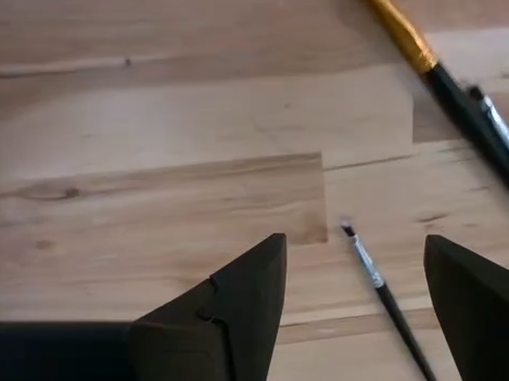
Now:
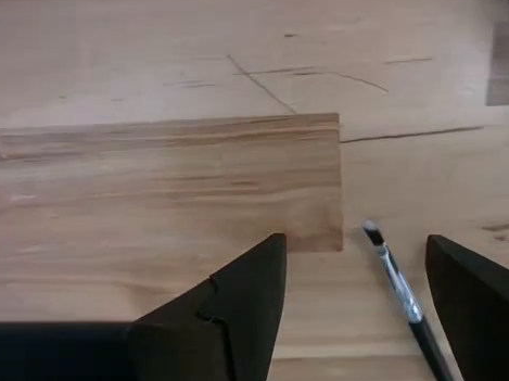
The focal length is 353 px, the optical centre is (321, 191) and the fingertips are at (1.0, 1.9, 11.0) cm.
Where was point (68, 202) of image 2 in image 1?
[135, 221]
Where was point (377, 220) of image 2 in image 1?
[349, 220]
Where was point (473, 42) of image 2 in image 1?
[401, 105]
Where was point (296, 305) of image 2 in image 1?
[294, 283]
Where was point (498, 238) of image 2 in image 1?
[428, 226]
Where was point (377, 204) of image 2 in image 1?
[349, 208]
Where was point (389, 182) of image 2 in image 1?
[356, 194]
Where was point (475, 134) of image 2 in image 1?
[408, 160]
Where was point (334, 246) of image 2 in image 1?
[322, 239]
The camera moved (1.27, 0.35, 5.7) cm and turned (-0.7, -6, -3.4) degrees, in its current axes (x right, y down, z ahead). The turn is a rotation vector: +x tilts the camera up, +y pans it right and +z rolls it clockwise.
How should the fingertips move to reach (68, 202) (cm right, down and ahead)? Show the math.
In image 1: (135, 221)
Lens distortion: small
With the camera's turn undone = (135, 221) rotated by (0.7, 6, 3.4) degrees = (179, 206)
Disparity in x = 179 − 68 = 111 px
Pixels from centre = 179 − 321 = -142 px
Depth = (focal length × move right − pixels from centre × move ahead) / disparity = (353 × 1.27 − (-142) × 5.7) / 111 = (448.31 − (-809.4)) / 111 = 1257.71 / 111 = 11.3 cm
Right of the camera = (x − centre x) × depth / focal length = (68 − 321) × 11.3 / 353 = -8.1 cm
Down from the camera = (y − centre y) × depth / focal length = (202 − 191) × 11.3 / 353 = 0.4 cm
Offset = (right, down, depth) − fingertips = (-8.1, 0.4, 11.3) − (1.0, 1.9, 11.0) = (-9.1, -1.5, 0.3) cm
Would closing now pinch that exact spot? no
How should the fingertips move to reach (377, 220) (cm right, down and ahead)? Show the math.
In image 1: (349, 220)
Lens distortion: small
With the camera's turn undone = (349, 220) rotated by (0.7, 6, 3.4) degrees = (385, 219)
Disparity in x = 385 − 377 = 8 px, too small to triangulate
Estimated depth ≈ 12.0 cm
Right of the camera = (x − centre x) × depth / focal length = (377 − 321) × 12.0 / 353 = 1.9 cm
Down from the camera = (y − centre y) × depth / focal length = (220 − 191) × 12.0 / 353 = 1.0 cm
Offset = (right, down, depth) − fingertips = (1.9, 1.0, 12.0) − (1.0, 1.9, 11.0) = (0.9, -0.9, 1.0) cm
Would closing now pinch that exact spot? maybe
